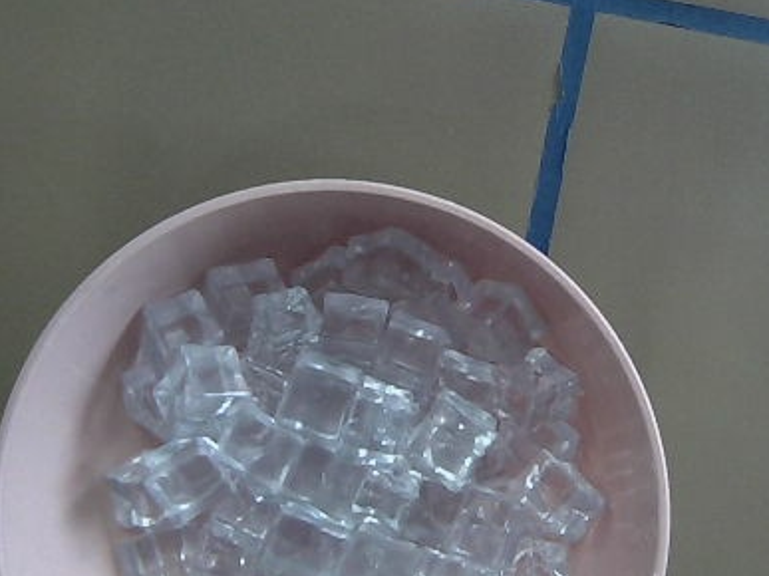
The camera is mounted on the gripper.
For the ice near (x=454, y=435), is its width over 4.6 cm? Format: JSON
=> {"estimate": false}
